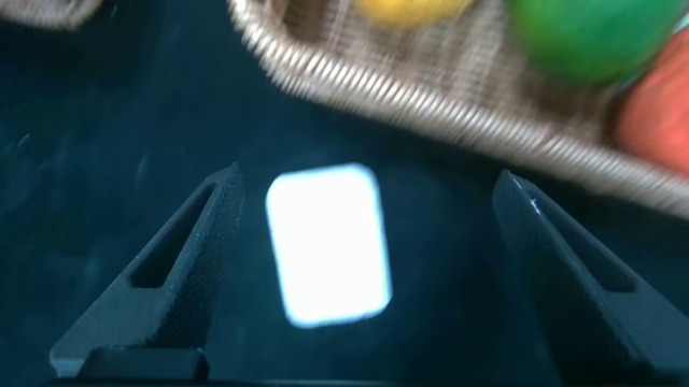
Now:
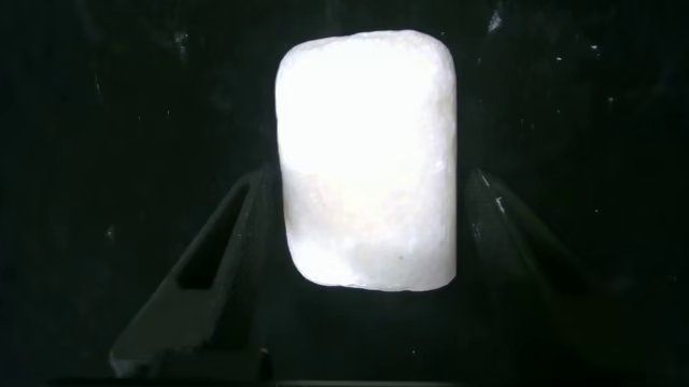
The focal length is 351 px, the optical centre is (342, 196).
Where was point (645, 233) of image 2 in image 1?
[86, 234]
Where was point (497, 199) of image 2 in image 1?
on the gripper
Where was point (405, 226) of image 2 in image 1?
out of view
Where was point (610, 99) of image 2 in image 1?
[39, 165]
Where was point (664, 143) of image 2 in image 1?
[74, 184]
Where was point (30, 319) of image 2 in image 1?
out of view
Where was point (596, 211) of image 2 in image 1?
[57, 227]
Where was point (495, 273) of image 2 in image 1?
on the gripper
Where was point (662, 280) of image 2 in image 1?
[104, 257]
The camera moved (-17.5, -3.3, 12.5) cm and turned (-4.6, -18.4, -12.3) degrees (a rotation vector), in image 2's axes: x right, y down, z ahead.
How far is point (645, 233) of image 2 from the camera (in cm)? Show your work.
Match in image 1: (86, 234)
Lens distortion: small
Corrected for the turn = (86, 234) rotated by (4.6, 18.4, 12.3) degrees = (230, 166)
Shift in x = 230 - 645 = -415 px
Pixels from centre = 230 - 342 = -112 px
Depth = (focal length * move right - pixels from centre * move ahead) / shift = (351 * (-17.5) - (-112) * 12.5) / (-415) = (-6142.5 - (-1400)) / (-415) = -4742.5 / (-415) = 11.4 cm
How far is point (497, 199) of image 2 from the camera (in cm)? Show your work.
Match in image 1: it moves with the camera, so can't triangulate
Depth by eye ≈ 10.2 cm
